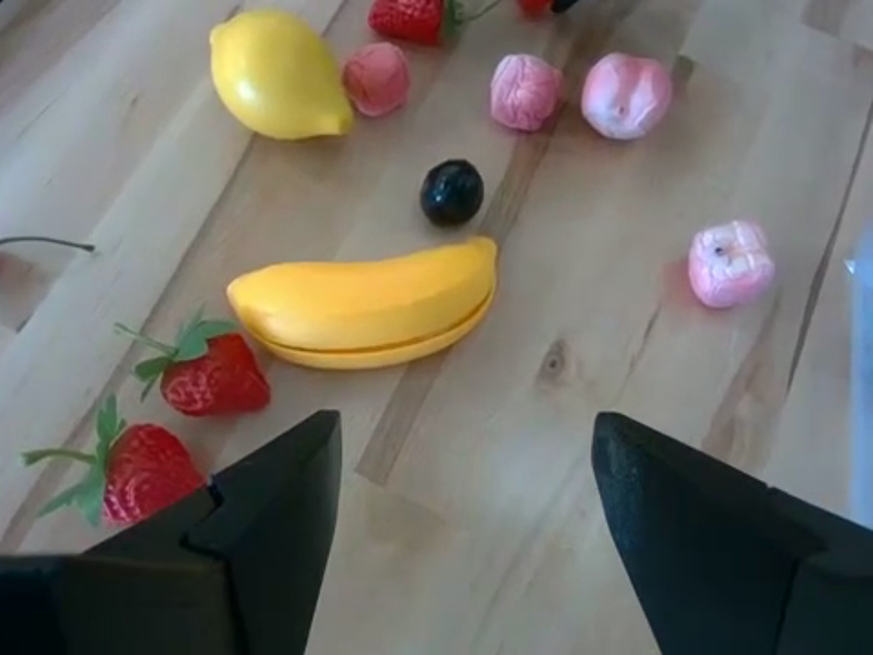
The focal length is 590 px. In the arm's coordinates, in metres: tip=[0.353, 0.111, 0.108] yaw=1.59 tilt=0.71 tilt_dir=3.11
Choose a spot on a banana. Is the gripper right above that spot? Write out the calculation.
Banana: at (366, 304)
Spot straight below the gripper: (434, 491)
Gap right in the picture ≈ -0.024 m
Gap up in the picture ≈ 0.054 m
Picture right, in the arm's axes = (cos(yaw), sin(yaw)) = (cos(1.59), sin(1.59)) = (-0.019, 1.000)
Picture up, in the arm's axes = (-sin(yaw), cos(yaw)) = (-1.000, -0.019)
Move = gap right × picture right + gap up × picture up = -0.024 × (-0.019, 1.000) + 0.054 × (-1.000, -0.019) = (-0.054, -0.025) m
Goal = tip + move = (0.353, 0.111) + (-0.054, -0.025) = (0.299, 0.086) m
Length of the move = √((-0.054)² + (-0.025)²) = 0.060 m
Lined up (within 0.02 m)? 0.060 ≥ 0.02, so no
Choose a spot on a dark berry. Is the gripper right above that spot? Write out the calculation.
Dark berry: at (450, 191)
Spot straight below the gripper: (434, 491)
Gap right in the picture ≈ 0.004 m
Gap up in the picture ≈ 0.103 m
Picture right, in the arm's axes = (cos(yaw), sin(yaw)) = (cos(1.59), sin(1.59)) = (-0.019, 1.000)
Picture up, in the arm's axes = (-sin(yaw), cos(yaw)) = (-1.000, -0.019)
Move = gap right × picture right + gap up × picture up = 0.004 × (-0.019, 1.000) + 0.103 × (-1.000, -0.019) = (-0.103, 0.002) m
Goal = tip + move = (0.353, 0.111) + (-0.103, 0.002) = (0.250, 0.113) m
Length of the move = √((-0.103)² + 0.002²) = 0.103 m
Lined up (within 0.02 m)? 0.103 ≥ 0.02, so no
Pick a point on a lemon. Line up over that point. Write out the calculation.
Lemon: at (277, 73)
Spot straight below the gripper: (434, 491)
Gap right in the picture ≈ -0.057 m
Gap up in the picture ≈ 0.137 m
Picture right, in the arm's axes = (cos(yaw), sin(yaw)) = (cos(1.59), sin(1.59)) = (-0.019, 1.000)
Picture up, in the arm's axes = (-sin(yaw), cos(yaw)) = (-1.000, -0.019)
Move = gap right × picture right + gap up × picture up = -0.057 × (-0.019, 1.000) + 0.137 × (-1.000, -0.019) = (-0.136, -0.060) m
Goal = tip + move = (0.353, 0.111) + (-0.136, -0.060) = (0.217, 0.051) m
Length of the move = √((-0.136)² + (-0.060)²) = 0.149 m
Lined up to begin with (within 0.02 m)? 0.149 ≥ 0.02, so no
